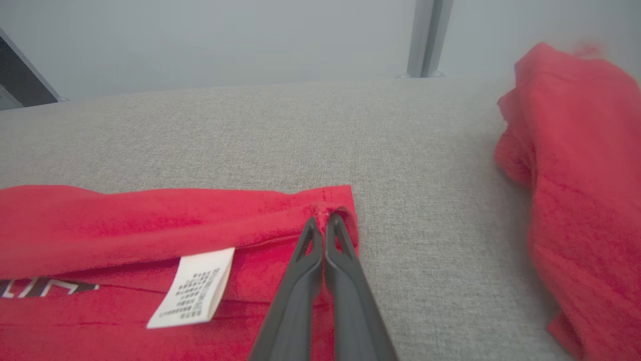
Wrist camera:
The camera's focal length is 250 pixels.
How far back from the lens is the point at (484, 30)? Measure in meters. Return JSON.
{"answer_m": 0.458}
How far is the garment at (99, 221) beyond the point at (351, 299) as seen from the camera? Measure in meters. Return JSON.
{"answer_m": 0.085}
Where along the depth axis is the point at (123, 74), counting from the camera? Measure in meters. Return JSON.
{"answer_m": 0.615}
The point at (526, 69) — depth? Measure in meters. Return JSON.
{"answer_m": 0.127}
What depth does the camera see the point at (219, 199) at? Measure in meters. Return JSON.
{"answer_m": 0.157}
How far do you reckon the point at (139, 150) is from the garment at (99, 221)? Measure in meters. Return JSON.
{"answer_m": 0.100}
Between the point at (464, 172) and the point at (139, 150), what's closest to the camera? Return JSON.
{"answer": "point at (464, 172)"}
